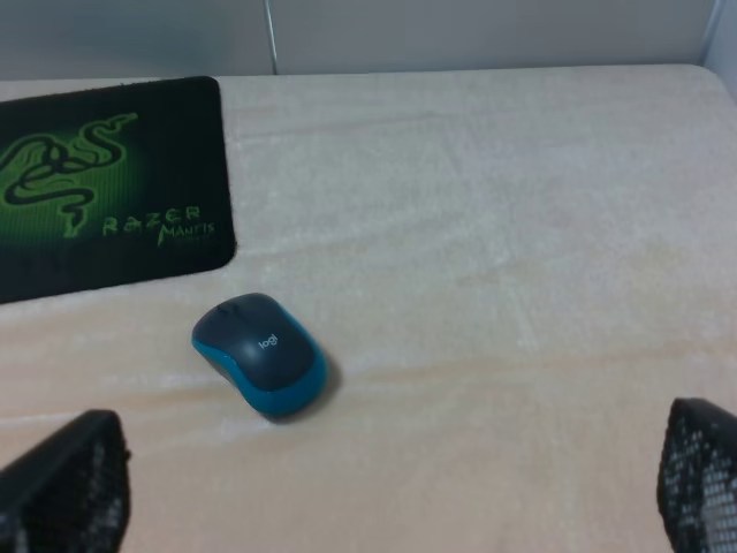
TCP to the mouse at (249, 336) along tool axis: 26.1 cm.
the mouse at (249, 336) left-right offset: 7.1 cm to the left.
